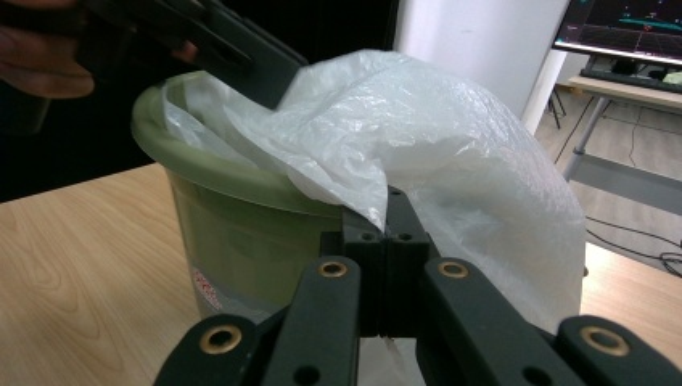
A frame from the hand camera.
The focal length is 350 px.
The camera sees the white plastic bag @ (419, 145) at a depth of 140 millimeters.
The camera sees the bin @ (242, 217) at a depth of 149 millimeters.
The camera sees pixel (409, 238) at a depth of 83 millimeters.
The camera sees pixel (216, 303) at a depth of 187 millimeters.
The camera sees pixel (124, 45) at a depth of 151 millimeters.
